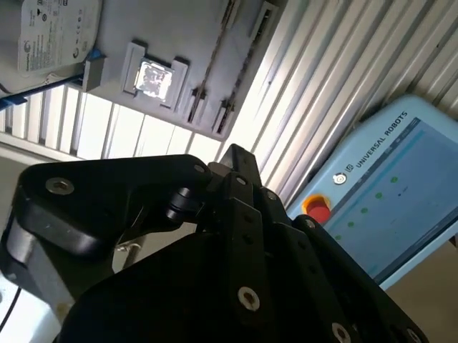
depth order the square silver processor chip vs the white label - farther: The square silver processor chip
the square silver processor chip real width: 1.4 inches
